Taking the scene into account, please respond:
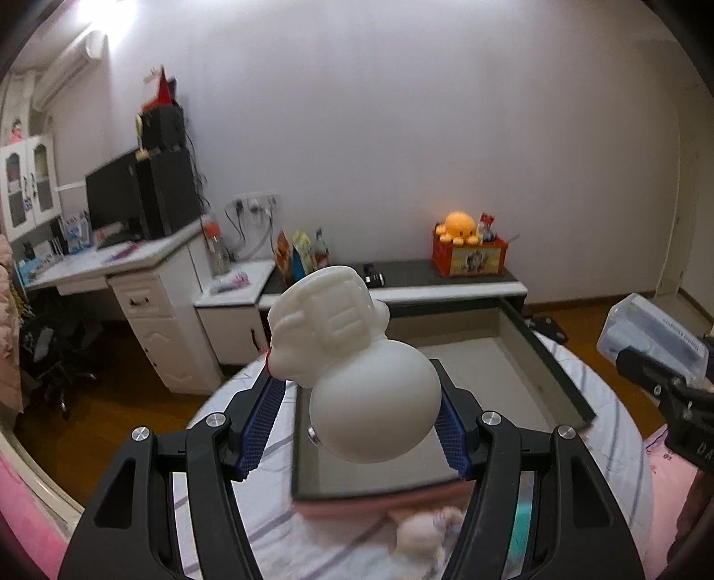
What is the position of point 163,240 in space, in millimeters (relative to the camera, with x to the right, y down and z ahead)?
(-767, -220, 925)

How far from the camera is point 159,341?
38.15 inches

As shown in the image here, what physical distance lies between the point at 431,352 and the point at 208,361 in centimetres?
113.1

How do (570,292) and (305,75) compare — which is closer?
(305,75)

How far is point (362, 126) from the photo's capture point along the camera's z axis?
1074 mm

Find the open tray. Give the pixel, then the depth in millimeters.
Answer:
(513, 370), 304 millimeters

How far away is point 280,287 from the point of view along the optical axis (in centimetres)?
119.2

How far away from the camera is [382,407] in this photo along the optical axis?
2.92 inches

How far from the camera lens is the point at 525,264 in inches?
55.60

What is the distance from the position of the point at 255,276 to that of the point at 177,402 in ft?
2.491

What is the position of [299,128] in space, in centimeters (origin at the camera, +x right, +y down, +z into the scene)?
(-23.0, -74.9, 106.9)

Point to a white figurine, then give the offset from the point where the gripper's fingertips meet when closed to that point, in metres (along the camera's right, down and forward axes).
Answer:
[357, 366], offset (0.002, -0.013, -0.050)

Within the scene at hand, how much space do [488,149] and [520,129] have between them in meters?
0.247

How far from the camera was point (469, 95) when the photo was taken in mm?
975

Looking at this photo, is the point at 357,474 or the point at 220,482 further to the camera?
the point at 357,474

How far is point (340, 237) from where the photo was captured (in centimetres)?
133.1

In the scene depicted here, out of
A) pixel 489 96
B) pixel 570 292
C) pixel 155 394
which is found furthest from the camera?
pixel 570 292

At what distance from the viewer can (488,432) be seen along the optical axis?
6.6cm

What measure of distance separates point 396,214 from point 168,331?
1.158 metres
